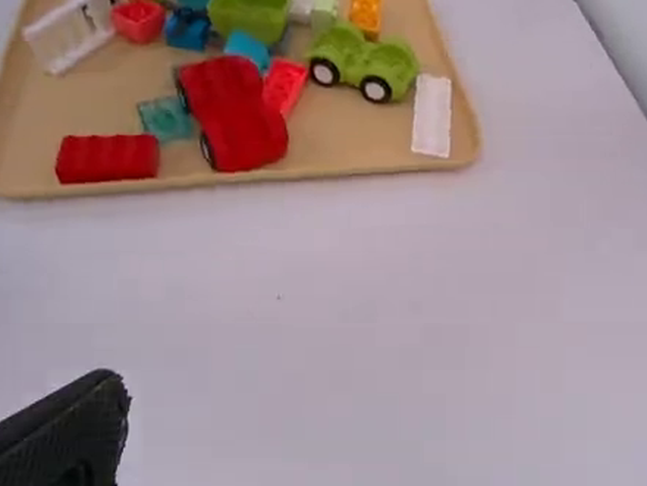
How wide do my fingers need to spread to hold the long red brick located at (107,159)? ~3.4 centimeters
